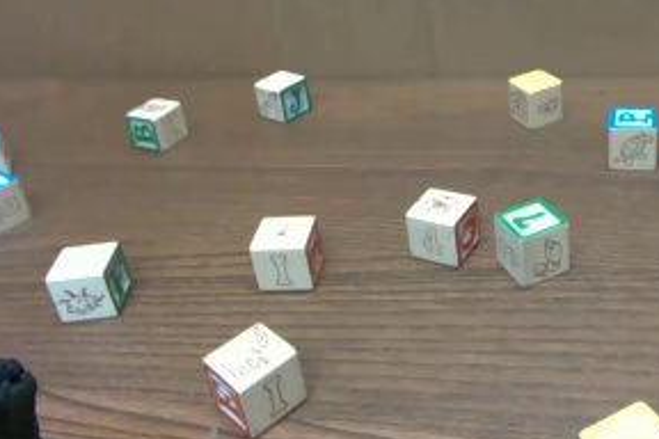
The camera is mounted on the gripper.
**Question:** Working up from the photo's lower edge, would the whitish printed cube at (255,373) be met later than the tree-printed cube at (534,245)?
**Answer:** no

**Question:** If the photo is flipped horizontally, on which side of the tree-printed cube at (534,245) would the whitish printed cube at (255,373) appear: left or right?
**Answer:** right

